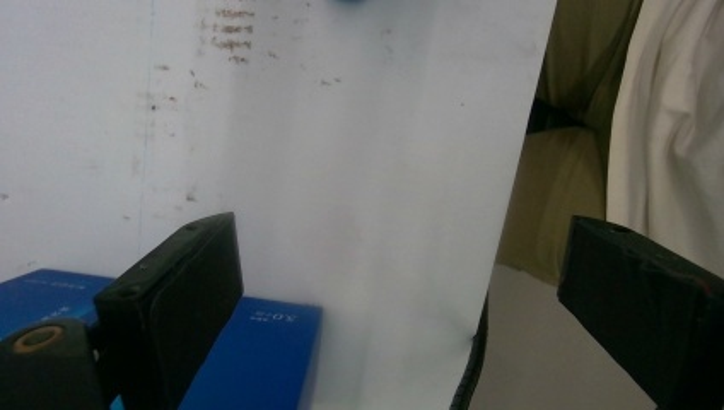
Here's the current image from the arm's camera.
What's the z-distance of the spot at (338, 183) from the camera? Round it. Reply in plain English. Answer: The spot at (338, 183) appears at a camera distance of 30 cm.
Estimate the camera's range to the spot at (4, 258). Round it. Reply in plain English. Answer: From the lens, the spot at (4, 258) is about 31 cm away.
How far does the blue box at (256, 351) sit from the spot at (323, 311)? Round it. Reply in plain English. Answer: The distance of the spot at (323, 311) from the blue box at (256, 351) is about 8 cm.
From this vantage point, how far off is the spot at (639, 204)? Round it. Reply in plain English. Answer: The spot at (639, 204) is at a depth of 36 cm.
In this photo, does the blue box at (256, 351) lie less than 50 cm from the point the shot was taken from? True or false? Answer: true
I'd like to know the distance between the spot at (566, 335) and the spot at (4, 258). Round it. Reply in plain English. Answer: From the spot at (566, 335) to the spot at (4, 258) it is 116 cm.
